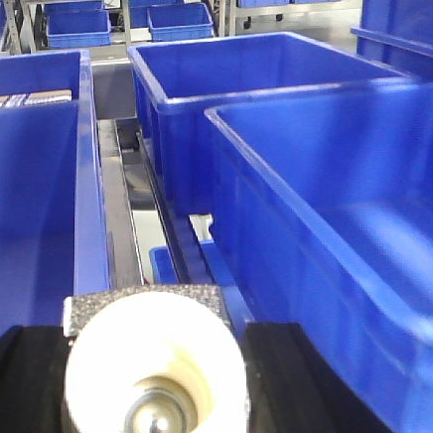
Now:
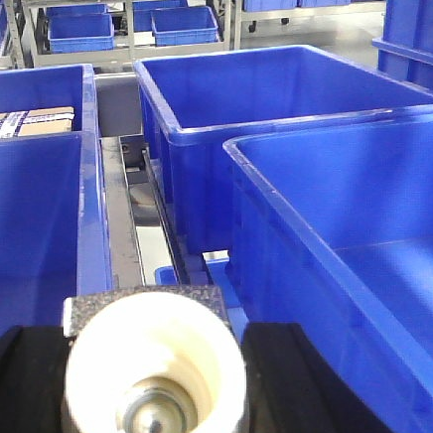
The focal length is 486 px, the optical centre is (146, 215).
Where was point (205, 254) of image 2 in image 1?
[190, 216]
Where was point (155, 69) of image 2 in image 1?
[148, 54]
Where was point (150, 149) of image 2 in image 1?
[143, 128]
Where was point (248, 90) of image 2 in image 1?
[236, 75]
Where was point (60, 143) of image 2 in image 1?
[59, 111]
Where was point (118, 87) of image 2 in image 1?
[114, 74]
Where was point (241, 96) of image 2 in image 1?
[229, 81]
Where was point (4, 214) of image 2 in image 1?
[9, 176]
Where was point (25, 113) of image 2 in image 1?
[26, 96]
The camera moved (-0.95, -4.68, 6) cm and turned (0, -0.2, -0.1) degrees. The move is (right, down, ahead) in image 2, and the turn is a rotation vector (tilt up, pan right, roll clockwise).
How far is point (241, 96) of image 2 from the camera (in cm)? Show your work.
Match in image 1: (229, 81)
Lens distortion: small
With the camera's turn undone = (229, 81) rotated by (0, 0.2, 0.1) degrees = (231, 81)
Shift in y = 81 - 96 = -15 px
Pixels from centre = 81 - 215 = -134 px
Depth = (focal length · move down - pixels from centre · move ahead) / shift = (486 · (-4.68) - (-134) · 6) / (-15) = (-2274.48 - (-804)) / (-15) = -1470.48 / (-15) = 98.0 cm
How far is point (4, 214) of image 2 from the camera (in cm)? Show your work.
Match in image 1: (9, 176)
Lens distortion: small
With the camera's turn undone = (9, 176) rotated by (0, 0.2, 0.1) degrees = (11, 176)
Shift in y = 176 - 214 = -38 px
Pixels from centre = 176 - 215 = -39 px
Depth = (focal length · move down - pixels from centre · move ahead) / shift = (486 · (-4.68) - (-39) · 6) / (-38) = (-2274.48 - (-234)) / (-38) = -2040.48 / (-38) = 53.7 cm
